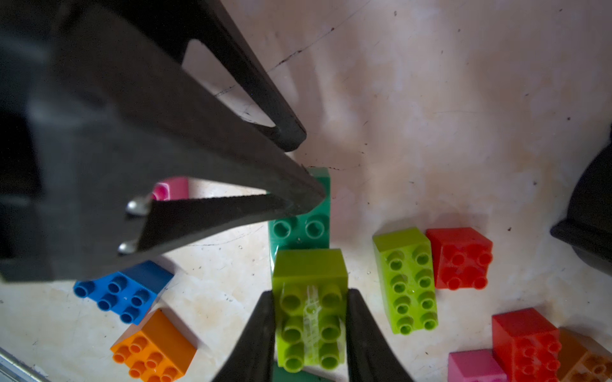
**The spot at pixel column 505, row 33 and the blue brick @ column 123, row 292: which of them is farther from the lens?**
The blue brick @ column 123, row 292.

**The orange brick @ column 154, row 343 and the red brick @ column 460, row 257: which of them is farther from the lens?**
The orange brick.

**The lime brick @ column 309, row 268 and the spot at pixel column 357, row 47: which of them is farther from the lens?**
The spot at pixel column 357, row 47.

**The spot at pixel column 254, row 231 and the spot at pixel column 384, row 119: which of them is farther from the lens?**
The spot at pixel column 254, row 231.

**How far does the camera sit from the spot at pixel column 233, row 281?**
Approximately 16.4cm.

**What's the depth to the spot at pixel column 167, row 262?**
Approximately 16.0cm.

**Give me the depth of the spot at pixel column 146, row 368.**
Approximately 16.2cm.

